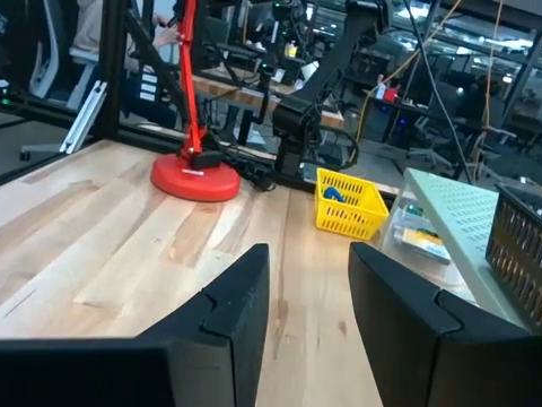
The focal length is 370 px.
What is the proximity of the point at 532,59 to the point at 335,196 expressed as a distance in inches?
180.75

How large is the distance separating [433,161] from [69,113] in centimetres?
415.8

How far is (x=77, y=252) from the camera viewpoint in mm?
396

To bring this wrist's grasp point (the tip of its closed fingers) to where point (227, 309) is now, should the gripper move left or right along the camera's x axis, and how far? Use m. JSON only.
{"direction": "left", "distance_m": 0.022}

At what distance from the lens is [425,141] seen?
13.439 feet

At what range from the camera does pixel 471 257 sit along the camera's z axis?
0.253m

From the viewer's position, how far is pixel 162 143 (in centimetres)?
72.3

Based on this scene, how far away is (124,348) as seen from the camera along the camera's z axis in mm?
34

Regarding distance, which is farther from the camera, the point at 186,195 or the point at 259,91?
the point at 259,91

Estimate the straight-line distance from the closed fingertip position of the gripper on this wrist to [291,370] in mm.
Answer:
251

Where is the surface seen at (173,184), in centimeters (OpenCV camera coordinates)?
(-14.8, -2.9, 56.4)

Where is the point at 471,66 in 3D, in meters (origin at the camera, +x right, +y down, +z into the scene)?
(2.269, -1.552, 4.033)

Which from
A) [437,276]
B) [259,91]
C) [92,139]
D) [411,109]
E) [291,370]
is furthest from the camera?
[411,109]

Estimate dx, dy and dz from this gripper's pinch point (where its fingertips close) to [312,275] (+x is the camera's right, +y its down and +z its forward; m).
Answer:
(0.038, 0.073, 0.356)

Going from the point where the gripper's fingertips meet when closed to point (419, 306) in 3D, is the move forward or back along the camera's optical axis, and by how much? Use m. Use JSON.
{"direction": "back", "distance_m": 0.041}

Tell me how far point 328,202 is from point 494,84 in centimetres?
448.1

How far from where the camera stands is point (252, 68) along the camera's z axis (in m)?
1.871

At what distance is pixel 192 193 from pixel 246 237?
12.0 cm

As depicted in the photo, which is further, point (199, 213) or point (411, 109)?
point (411, 109)

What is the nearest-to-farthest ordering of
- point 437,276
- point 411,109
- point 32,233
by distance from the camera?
point 32,233 < point 437,276 < point 411,109

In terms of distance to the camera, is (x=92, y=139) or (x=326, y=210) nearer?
(x=326, y=210)

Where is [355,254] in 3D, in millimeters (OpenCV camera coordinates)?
(23, 14, 101)

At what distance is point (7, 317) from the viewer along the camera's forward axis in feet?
1.000

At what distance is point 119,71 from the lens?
0.677 m

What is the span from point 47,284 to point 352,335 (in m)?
0.302

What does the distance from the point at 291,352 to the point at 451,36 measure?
463.5cm

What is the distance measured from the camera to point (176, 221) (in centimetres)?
50.6
